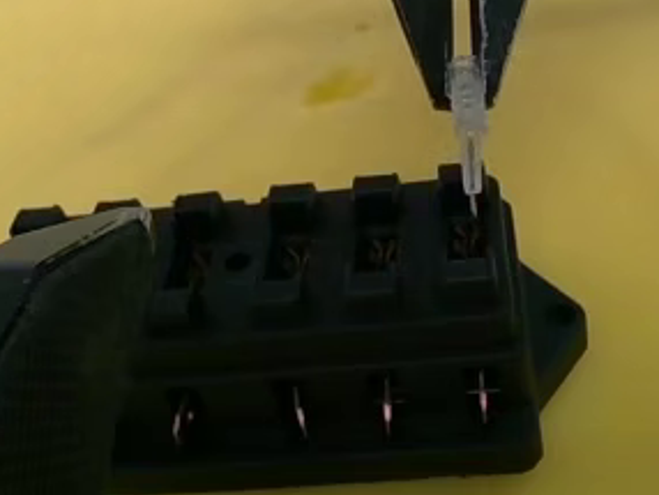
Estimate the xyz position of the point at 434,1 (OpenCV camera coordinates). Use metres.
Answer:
(0.014, -0.034, 0.122)

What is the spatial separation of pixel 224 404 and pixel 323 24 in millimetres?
150

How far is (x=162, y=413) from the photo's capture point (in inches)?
5.59

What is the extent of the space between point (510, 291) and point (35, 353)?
0.075 m

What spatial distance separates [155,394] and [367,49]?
0.135 metres

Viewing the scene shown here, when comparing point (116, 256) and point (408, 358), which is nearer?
point (116, 256)

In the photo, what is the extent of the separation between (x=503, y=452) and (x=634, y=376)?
0.096ft

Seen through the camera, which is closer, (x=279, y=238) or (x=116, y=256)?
(x=116, y=256)

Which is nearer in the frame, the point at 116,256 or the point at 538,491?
the point at 116,256

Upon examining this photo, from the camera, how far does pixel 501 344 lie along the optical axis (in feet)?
0.424

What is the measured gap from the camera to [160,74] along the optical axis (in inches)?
10.08

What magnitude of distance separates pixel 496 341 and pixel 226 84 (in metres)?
0.139

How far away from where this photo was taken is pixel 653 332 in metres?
0.155

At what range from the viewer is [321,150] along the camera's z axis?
0.212 meters

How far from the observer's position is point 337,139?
0.215m

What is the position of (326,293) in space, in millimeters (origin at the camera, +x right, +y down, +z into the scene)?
(-1, 7, 137)

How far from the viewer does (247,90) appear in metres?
0.240

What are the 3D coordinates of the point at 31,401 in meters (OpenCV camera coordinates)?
(-0.023, 0.012, 0.072)

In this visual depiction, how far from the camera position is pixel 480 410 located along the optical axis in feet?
0.449

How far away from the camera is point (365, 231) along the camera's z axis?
0.144 m
